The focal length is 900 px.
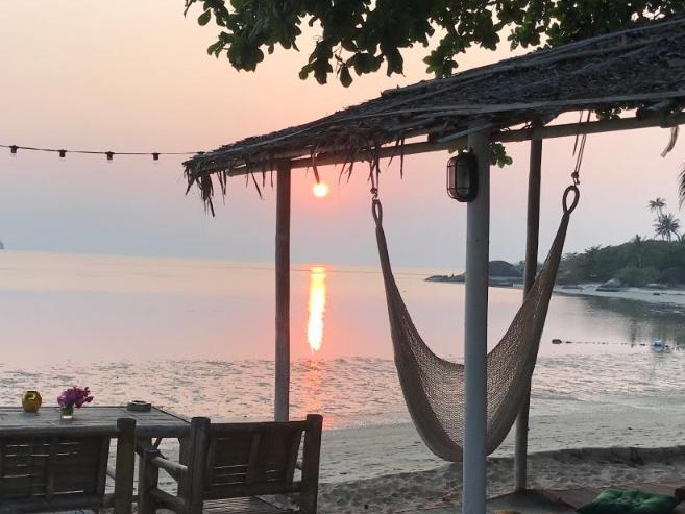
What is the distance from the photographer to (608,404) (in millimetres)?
12969

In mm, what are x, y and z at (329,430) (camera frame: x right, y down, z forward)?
(-143, 1943, 10086)

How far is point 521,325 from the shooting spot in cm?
374

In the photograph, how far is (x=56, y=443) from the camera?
9.48ft

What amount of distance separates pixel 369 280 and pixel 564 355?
56252mm

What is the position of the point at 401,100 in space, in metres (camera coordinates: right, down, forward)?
(0.28, -0.73, 4.27)

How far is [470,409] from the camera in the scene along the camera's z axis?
3321 mm

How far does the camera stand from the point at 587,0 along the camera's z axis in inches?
243

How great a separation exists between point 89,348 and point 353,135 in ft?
50.9

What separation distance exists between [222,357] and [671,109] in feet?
49.9

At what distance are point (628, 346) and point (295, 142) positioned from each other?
20.1 metres

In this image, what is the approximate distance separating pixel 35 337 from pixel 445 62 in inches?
601

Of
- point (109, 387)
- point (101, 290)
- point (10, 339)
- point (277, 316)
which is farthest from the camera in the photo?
point (101, 290)

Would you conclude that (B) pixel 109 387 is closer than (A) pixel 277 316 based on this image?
No

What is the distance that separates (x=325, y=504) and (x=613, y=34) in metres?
2.85

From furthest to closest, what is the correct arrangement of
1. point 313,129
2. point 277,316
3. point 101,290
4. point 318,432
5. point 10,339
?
point 101,290
point 10,339
point 277,316
point 313,129
point 318,432

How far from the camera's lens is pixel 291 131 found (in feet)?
13.8

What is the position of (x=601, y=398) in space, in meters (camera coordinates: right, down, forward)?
(3.85, 2.12, 13.56)

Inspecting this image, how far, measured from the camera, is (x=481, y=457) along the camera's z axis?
3.28 m

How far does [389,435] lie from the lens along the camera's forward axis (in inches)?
374

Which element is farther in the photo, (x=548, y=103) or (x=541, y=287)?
(x=541, y=287)

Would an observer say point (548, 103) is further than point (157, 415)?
No

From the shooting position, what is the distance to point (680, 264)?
5616 centimetres
